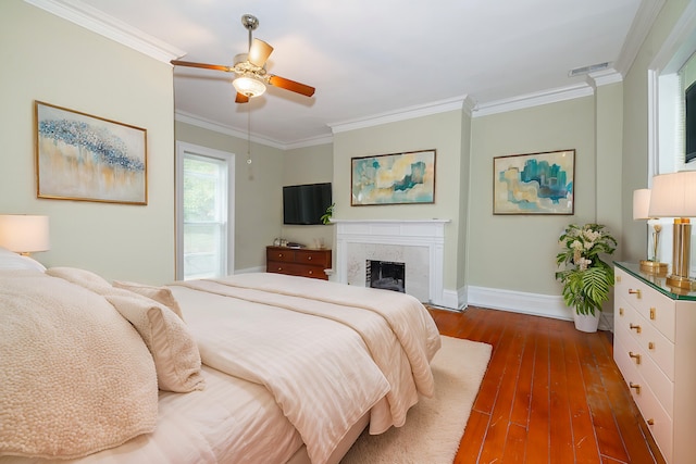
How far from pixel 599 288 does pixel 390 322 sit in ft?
8.04

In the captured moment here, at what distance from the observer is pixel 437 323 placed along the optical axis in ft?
11.1

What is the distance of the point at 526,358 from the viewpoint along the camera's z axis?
8.20 ft

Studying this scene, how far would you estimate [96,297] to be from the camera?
2.90 ft

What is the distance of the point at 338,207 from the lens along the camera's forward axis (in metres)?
4.88

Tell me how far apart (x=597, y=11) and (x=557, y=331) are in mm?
2808

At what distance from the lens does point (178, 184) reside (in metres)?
4.37

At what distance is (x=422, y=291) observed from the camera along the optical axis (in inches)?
160

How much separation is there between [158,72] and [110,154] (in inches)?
34.9

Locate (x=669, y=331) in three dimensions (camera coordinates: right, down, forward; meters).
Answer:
(1.39, 0.43, 1.31)

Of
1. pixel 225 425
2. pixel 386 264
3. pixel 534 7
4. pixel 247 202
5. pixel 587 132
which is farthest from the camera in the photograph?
pixel 247 202

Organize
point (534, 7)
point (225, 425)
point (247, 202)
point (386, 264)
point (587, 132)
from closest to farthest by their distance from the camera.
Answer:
point (225, 425) < point (534, 7) < point (587, 132) < point (386, 264) < point (247, 202)

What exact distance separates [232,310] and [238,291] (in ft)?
1.35

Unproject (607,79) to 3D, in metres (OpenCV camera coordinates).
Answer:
(2.71, -1.59, 3.16)

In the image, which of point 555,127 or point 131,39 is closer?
point 131,39

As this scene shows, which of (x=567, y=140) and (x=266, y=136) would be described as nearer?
(x=567, y=140)

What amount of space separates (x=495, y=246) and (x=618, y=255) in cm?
120

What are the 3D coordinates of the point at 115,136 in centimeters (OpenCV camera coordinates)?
(-190, -78, 248)

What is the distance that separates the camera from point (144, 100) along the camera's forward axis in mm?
2645

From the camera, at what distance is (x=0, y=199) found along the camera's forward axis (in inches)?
77.5

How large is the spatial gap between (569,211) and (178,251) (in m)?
5.14

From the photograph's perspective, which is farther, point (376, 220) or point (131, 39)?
point (376, 220)

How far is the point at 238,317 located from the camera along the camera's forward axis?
1.45 metres
